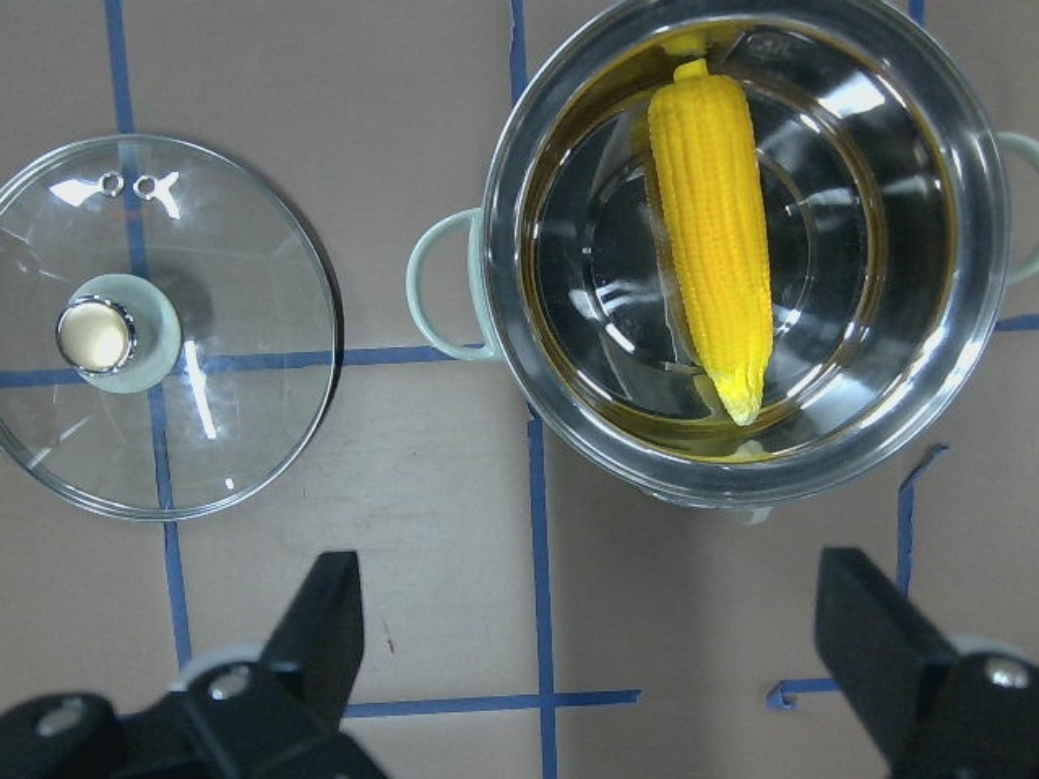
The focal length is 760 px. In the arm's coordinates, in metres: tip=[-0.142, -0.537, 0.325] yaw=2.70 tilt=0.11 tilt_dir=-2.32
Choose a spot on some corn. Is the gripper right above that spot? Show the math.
Corn: at (702, 133)
Where the gripper would land: (554, 428)
Gap right in the image: about 0.075 m
Gap up in the image: about 0.139 m
Image right, in the arm's axes = (cos(yaw), sin(yaw)) = (cos(2.70), sin(2.70)) = (-0.904, 0.427)
Image up, in the arm's axes = (-sin(yaw), cos(yaw)) = (-0.427, -0.904)
Move = gap right * image right + gap up * image up = 0.075 * (-0.904, 0.427) + 0.139 * (-0.427, -0.904) = (-0.127, -0.094) m
New position = tip + move = (-0.142, -0.537) + (-0.127, -0.094) = (-0.269, -0.631) m
Distance to move = sqrt((-0.127)^2 + (-0.094)^2) = 0.158 m
Lined up (within 0.02 m)? 0.158 >= 0.02, so no
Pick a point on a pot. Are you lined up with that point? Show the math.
Pot: at (879, 145)
Where the gripper would land: (554, 428)
Gap right in the image: about 0.165 m
Gap up in the image: about 0.133 m
Image right, in the arm's axes = (cos(yaw), sin(yaw)) = (cos(2.70), sin(2.70)) = (-0.904, 0.427)
Image up, in the arm's axes = (-sin(yaw), cos(yaw)) = (-0.427, -0.904)
Move = gap right * image right + gap up * image up = 0.165 * (-0.904, 0.427) + 0.133 * (-0.427, -0.904) = (-0.206, -0.050) m
New position = tip + move = (-0.142, -0.537) + (-0.206, -0.050) = (-0.348, -0.587) m
Distance to move = sqrt((-0.206)^2 + (-0.050)^2) = 0.212 m
Lined up (within 0.02 m)? 0.212 >= 0.02, so no
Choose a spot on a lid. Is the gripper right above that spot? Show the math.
Lid: at (171, 307)
Where the gripper would land: (554, 428)
Gap right in the image: about -0.217 m
Gap up in the image: about 0.060 m
Image right, in the arm's axes = (cos(yaw), sin(yaw)) = (cos(2.70), sin(2.70)) = (-0.904, 0.427)
Image up, in the arm's axes = (-sin(yaw), cos(yaw)) = (-0.427, -0.904)
Move = gap right * image right + gap up * image up = -0.217 * (-0.904, 0.427) + 0.060 * (-0.427, -0.904) = (0.171, -0.147) m
New position = tip + move = (-0.142, -0.537) + (0.171, -0.147) = (0.029, -0.684) m
Distance to move = sqrt(0.171^2 + (-0.147)^2) = 0.225 m
Lined up (within 0.02 m)? 0.225 >= 0.02, so no
